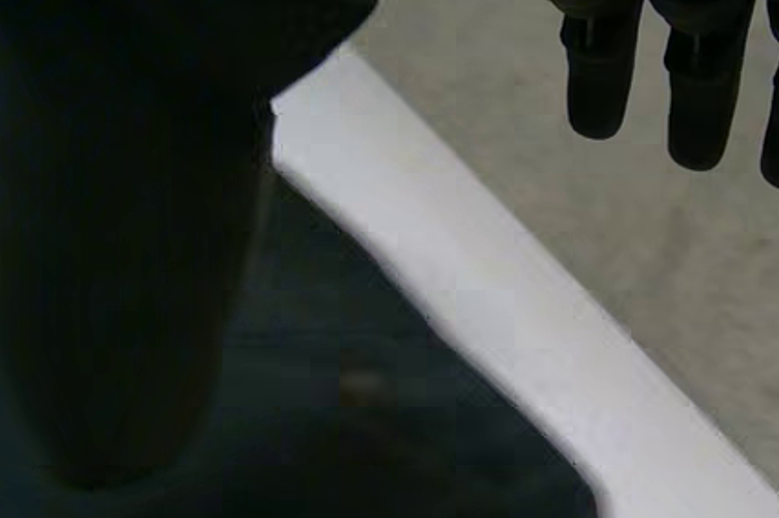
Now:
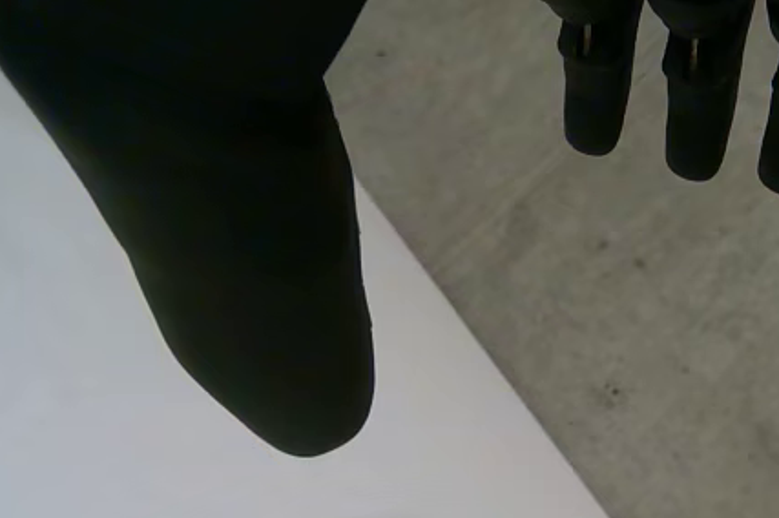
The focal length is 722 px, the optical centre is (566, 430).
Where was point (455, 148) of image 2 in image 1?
[601, 166]
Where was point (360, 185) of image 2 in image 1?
[512, 214]
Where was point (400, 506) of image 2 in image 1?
out of view
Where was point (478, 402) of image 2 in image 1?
[663, 416]
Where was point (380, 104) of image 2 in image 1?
[523, 134]
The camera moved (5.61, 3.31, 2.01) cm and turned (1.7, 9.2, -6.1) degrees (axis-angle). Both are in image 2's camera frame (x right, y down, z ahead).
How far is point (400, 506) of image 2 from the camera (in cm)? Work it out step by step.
In image 1: out of view, so can't triangulate
Estimated depth ≈ 39.3 cm
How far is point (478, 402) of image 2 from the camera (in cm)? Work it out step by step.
In image 1: (663, 416)
Lens distortion: small
With the camera's turn undone = (663, 416) rotated by (-1.7, -9.2, 6.1) degrees = (546, 442)
Shift in x = 546 - 478 = 68 px
Pixels from centre = 546 - 566 = -20 px
Depth = (focal length × move right - pixels from centre × move ahead) / shift = (722 × 5.61 - (-20) × 2.01) / 68 = (4050.42 - (-40.2)) / 68 = 4090.62 / 68 = 60.2 cm
